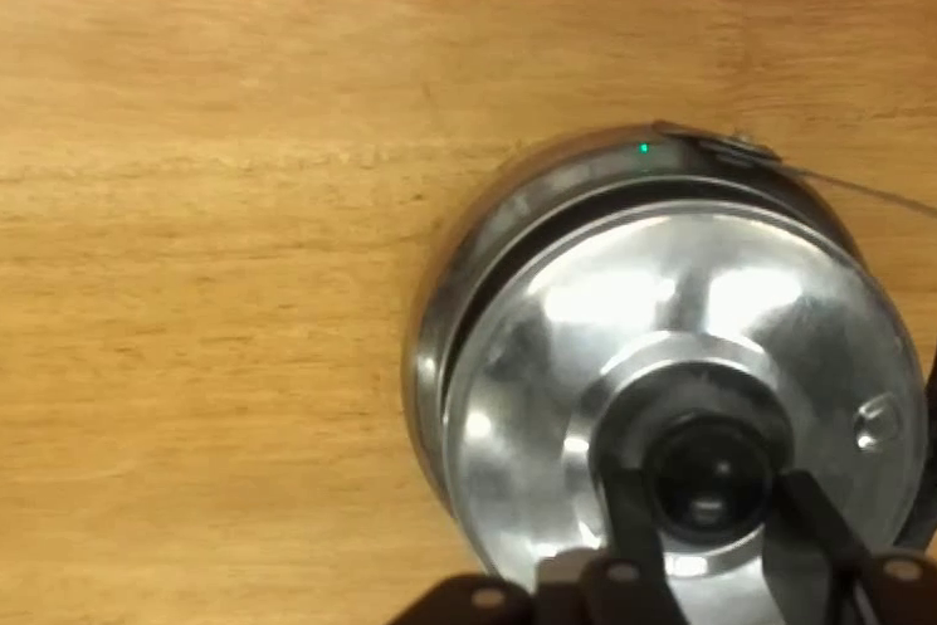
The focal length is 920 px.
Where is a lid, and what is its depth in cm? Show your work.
Location: (693, 309)
Endpoints: (444, 409), (915, 356)
Apparent size = sqrt((915 - 444)^2 + (409 - 356)^2) = 474 px
Physical size: about 9.1 cm
Depth = focal length * physical size / apparent size = 920 * 9.1 / 474 = 17.7 cm
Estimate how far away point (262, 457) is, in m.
0.271
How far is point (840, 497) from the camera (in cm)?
18.1
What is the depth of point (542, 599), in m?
0.129
